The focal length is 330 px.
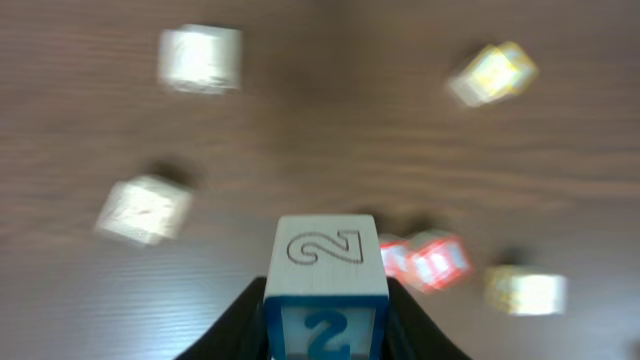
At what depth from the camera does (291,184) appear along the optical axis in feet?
0.78

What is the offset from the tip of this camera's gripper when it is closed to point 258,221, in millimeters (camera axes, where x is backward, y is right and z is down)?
(-138, -45, -4)

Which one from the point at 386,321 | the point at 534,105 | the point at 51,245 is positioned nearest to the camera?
the point at 386,321

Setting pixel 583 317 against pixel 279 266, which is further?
pixel 583 317

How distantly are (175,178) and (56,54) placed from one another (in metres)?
0.11

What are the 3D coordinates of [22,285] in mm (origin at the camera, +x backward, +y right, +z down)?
(-200, -187, 66)

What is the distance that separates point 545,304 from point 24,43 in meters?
0.41

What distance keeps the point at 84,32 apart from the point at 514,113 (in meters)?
0.34

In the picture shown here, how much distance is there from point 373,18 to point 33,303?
1.012 feet

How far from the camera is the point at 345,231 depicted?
9.5cm

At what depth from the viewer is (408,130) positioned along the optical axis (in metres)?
0.26

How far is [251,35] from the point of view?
0.778 feet

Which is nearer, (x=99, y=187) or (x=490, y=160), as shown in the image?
(x=99, y=187)

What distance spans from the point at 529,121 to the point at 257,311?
0.989 feet

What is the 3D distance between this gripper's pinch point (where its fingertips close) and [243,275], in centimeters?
14.8

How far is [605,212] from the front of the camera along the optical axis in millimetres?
299

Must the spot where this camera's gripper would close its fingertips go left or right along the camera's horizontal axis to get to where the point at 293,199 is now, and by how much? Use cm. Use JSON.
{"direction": "left", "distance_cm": 2.0}

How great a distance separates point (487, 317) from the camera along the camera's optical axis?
269mm

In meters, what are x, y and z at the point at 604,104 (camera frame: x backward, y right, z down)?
(-0.304, 0.268, -0.072)

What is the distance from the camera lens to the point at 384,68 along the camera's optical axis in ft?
0.85

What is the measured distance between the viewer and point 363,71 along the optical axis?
0.25m

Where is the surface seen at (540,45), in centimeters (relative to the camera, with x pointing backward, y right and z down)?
(-29.2, 19.8, -12.3)

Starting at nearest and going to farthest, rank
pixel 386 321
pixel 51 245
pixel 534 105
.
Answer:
pixel 386 321, pixel 51 245, pixel 534 105

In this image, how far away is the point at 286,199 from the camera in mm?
238

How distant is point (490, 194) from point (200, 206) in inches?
9.14

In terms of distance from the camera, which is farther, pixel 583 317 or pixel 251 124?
pixel 583 317

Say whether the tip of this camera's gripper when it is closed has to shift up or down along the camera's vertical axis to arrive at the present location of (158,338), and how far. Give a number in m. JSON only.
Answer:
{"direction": "down", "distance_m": 0.072}
